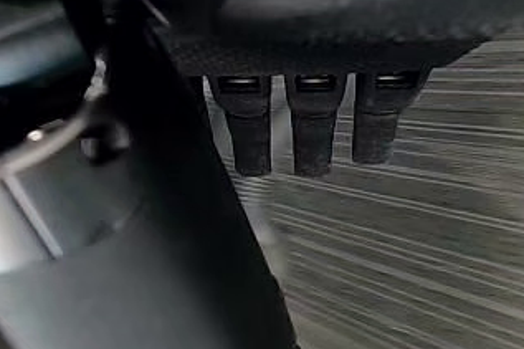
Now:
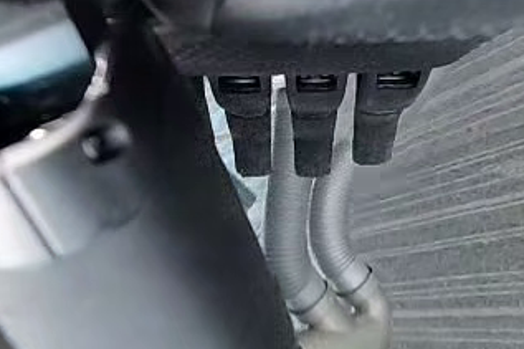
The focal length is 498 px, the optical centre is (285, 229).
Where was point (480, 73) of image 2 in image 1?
hidden
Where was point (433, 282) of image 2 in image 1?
[339, 218]
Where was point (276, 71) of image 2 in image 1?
on the gripper
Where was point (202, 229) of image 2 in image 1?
on the gripper
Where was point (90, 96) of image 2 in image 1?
on the gripper
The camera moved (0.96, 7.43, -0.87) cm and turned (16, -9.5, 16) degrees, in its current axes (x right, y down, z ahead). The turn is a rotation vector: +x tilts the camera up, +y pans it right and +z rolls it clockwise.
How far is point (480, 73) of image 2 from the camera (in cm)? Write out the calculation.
Same point in image 1: hidden, so can't triangulate
Estimated depth: about 63.4 cm
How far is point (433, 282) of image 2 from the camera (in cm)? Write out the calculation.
Same point in image 1: (339, 218)
Lens distortion: small
Corrected for the turn = (339, 218) rotated by (-16, 9.5, -16) degrees = (442, 333)
Disparity in y = 333 - 282 = 51 px
Pixels from centre = 333 - 229 = 104 px
Depth = (focal length * move down - pixels from centre * move ahead) / disparity = (498 * 7.43 - 104 * (-0.87)) / 51 = (3700.14 - (-90.48)) / 51 = 3790.62 / 51 = 74.3 cm
